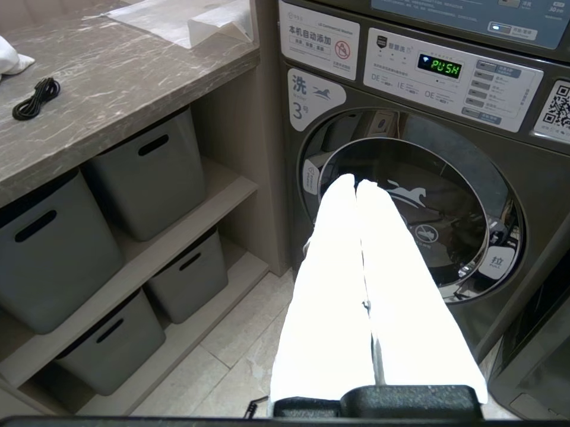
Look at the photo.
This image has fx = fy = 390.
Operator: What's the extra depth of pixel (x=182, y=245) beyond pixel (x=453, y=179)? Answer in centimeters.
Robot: 30.3 cm.
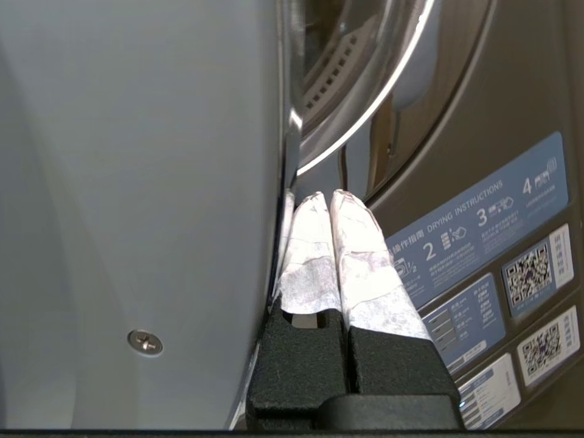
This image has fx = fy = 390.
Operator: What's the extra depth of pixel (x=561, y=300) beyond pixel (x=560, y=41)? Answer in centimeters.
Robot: 12.3 cm.
